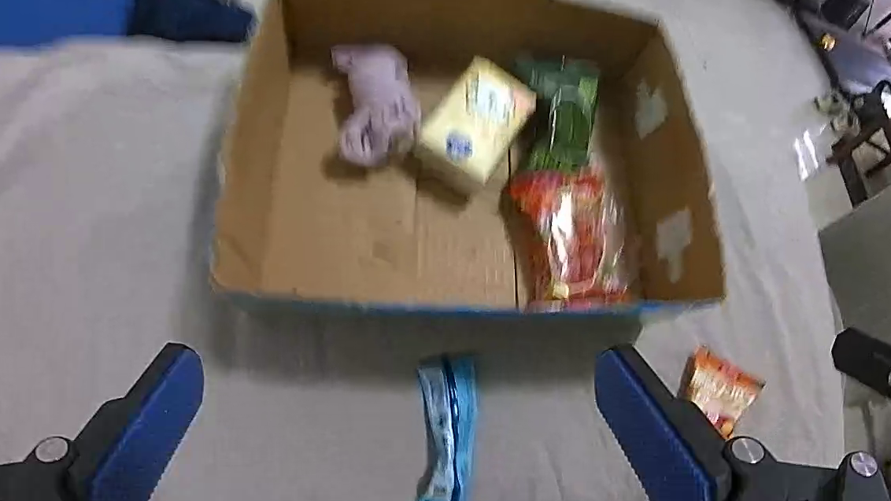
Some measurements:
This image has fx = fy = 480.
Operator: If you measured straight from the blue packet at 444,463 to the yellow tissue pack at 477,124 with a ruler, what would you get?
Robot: ~28.9 cm
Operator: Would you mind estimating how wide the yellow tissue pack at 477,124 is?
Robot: ~7.6 cm
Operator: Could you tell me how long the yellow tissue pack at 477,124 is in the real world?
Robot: ~12.1 cm
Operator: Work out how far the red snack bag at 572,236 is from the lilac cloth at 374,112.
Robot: ~20.7 cm
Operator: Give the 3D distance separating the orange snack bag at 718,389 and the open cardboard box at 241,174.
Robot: ~47.0 cm
